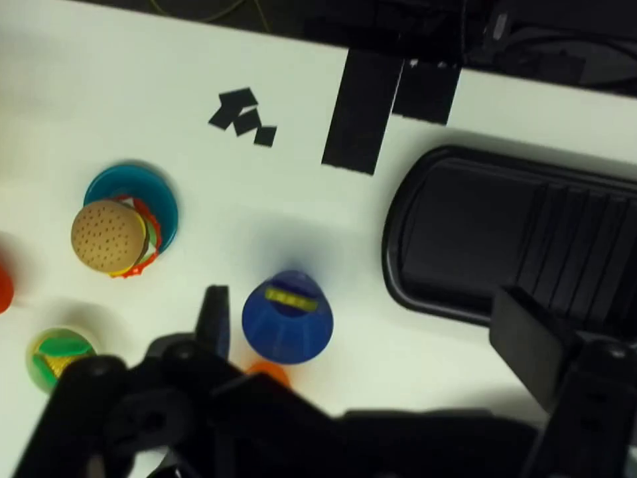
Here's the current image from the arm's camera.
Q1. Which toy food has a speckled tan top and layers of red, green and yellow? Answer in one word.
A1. Hamburger

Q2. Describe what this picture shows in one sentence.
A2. A black gripper hovers over a white table holding a toy burger on a teal dish, a dark blue cup-like object, a black tray and some pieces of black material.

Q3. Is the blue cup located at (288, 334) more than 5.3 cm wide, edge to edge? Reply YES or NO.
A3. YES.

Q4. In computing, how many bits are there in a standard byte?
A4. Eight bits

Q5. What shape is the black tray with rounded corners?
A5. Rounded rectangle

